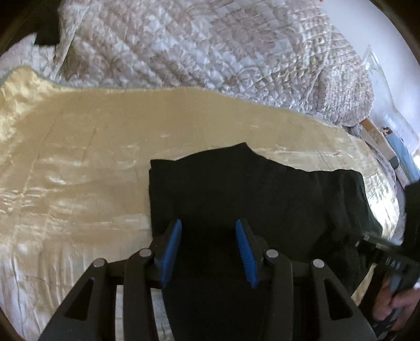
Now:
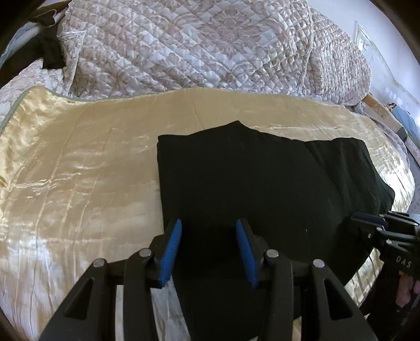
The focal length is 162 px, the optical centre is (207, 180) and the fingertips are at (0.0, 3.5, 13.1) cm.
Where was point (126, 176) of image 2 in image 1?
[111, 199]
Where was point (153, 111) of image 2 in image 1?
[146, 112]
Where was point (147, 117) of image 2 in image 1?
[139, 118]
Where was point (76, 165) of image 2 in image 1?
[51, 177]
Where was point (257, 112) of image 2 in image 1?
[261, 127]
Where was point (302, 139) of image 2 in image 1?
[306, 169]
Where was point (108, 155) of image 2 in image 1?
[89, 166]
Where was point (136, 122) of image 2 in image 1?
[125, 123]
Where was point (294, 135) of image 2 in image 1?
[298, 162]
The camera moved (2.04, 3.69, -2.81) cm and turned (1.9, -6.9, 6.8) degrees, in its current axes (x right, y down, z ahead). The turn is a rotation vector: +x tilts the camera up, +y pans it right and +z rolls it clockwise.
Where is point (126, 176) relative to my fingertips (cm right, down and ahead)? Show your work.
Match in image 1: (111, 199)
Lens distortion: too large to triangulate
Depth ≈ 16.1 cm
Right of the camera ≈ -8.8 cm
Down from the camera ≈ -0.4 cm
From the fingertips = (right, down, depth) - fingertips = (-8.8, -0.4, 16.1) - (0.0, 3.5, 13.1) = (-8.8, -3.9, 3.0) cm
If I closed now, would that point be between the fingertips? no
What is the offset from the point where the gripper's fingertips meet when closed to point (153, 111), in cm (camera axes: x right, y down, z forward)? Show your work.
Match in image 1: (146, 112)
Lens distortion: too large to triangulate
Depth ≈ 26.0 cm
Right of the camera ≈ -9.7 cm
Down from the camera ≈ -12.2 cm
From the fingertips = (right, down, depth) - fingertips = (-9.7, -12.2, 26.0) - (0.0, 3.5, 13.1) = (-9.7, -15.7, 12.9) cm
If I closed now, would that point be between the fingertips? no
